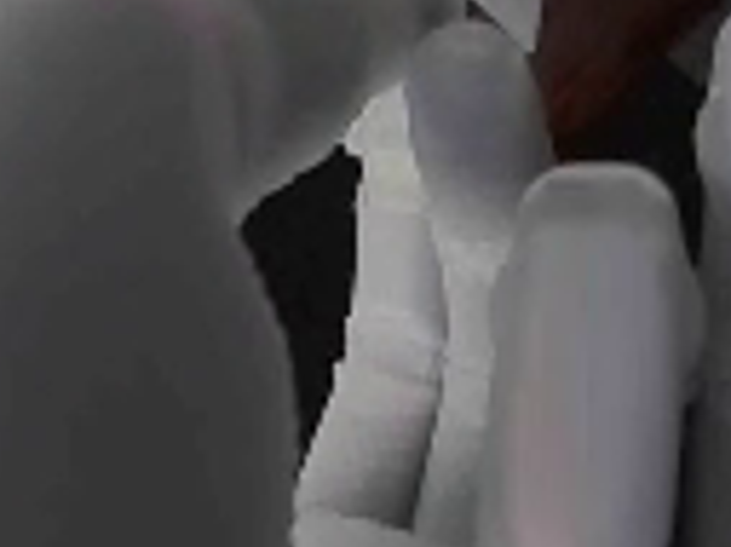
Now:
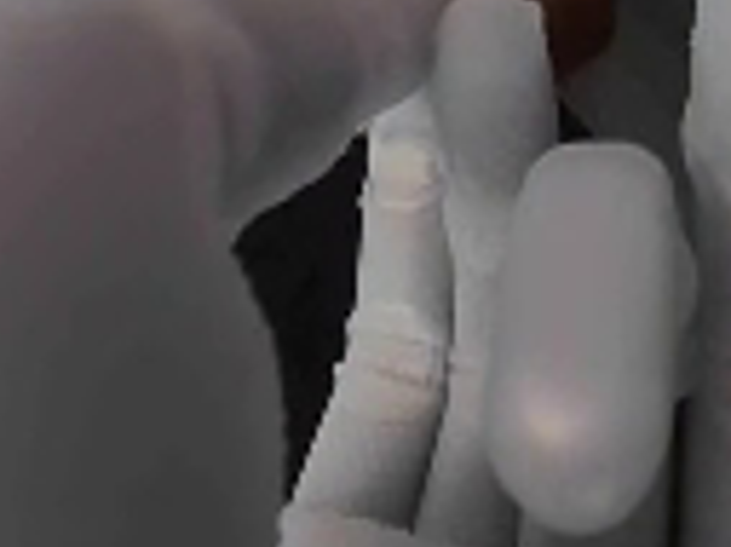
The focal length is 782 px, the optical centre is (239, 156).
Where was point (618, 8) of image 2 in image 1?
out of view
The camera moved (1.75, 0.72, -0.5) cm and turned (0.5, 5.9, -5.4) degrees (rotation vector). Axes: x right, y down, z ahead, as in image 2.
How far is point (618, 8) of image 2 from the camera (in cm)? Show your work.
Match in image 1: out of view, so can't triangulate
Estimated depth: about 29.7 cm
